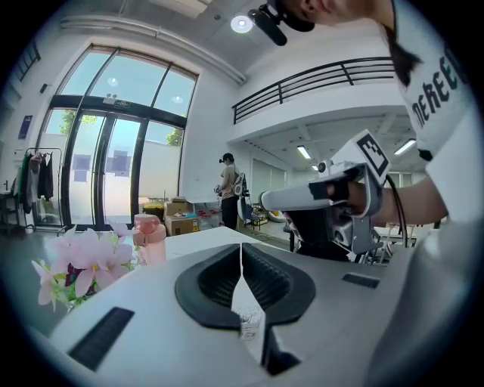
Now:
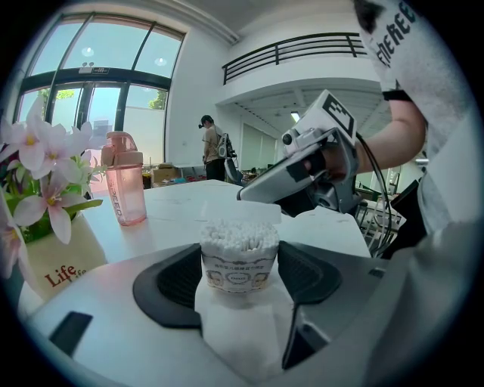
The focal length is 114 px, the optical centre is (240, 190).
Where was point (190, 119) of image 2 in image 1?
[204, 156]
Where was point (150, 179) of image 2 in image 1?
[163, 212]
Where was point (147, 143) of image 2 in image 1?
[163, 177]
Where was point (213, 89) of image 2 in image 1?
[224, 128]
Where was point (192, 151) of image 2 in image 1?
[205, 187]
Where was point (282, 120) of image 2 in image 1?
[289, 154]
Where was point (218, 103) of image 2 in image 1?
[230, 142]
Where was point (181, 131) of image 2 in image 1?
[195, 167]
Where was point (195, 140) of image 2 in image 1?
[208, 177]
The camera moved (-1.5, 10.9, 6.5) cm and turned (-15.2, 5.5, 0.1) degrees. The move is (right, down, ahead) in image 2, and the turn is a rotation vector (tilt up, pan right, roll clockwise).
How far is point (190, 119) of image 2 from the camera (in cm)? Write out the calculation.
Same point in image 1: (204, 156)
Lens distortion: too large to triangulate
Estimated depth: about 218.8 cm
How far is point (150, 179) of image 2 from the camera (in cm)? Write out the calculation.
Same point in image 1: (163, 212)
Lens distortion: too large to triangulate
Estimated depth: about 177.6 cm
